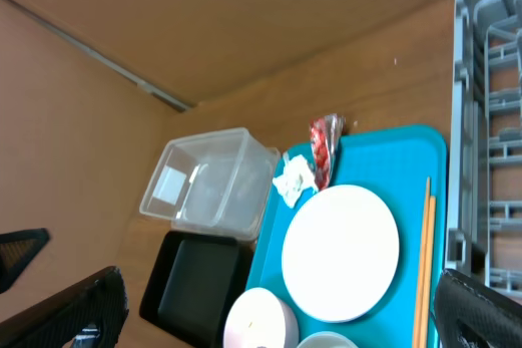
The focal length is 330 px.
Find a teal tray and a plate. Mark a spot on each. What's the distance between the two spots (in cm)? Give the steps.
Teal tray: pixel (389, 158), depth ≈ 47.5 cm
Plate: pixel (340, 251), depth ≈ 46.1 cm
Difference across the image ≈ 15.1 cm
Depth difference = 47.5 − 46.1 = 1.4 cm
Distance = √(difference across the image² + depth difference²) = √(15.1² + 1.4²) = 15.2 cm
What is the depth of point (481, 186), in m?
0.342
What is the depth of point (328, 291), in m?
0.446
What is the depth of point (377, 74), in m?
0.568
